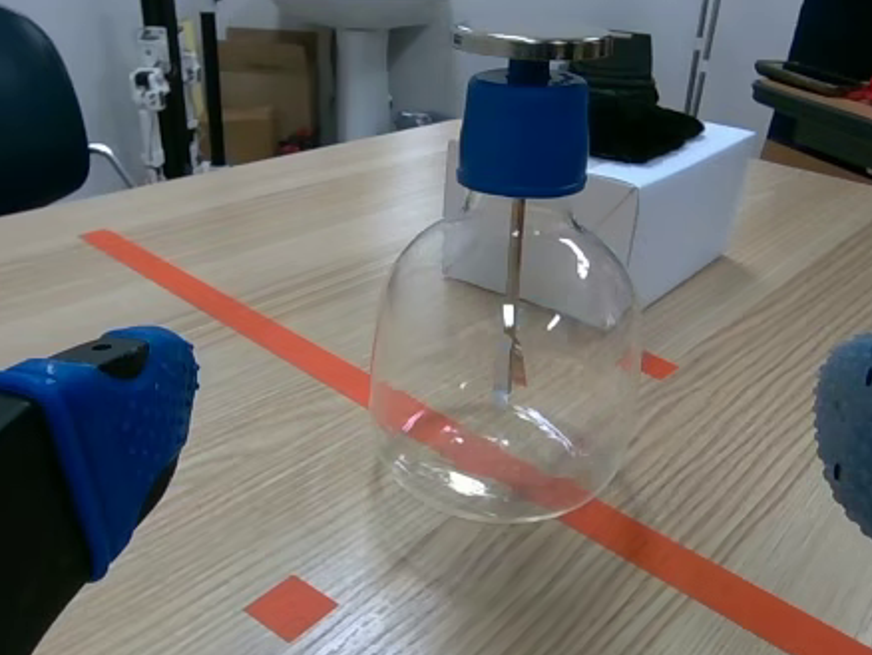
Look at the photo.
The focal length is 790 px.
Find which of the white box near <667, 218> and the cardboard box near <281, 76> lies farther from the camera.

the cardboard box

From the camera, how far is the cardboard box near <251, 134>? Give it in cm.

~227 centimetres

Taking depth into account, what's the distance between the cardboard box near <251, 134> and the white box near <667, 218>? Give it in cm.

~207 centimetres

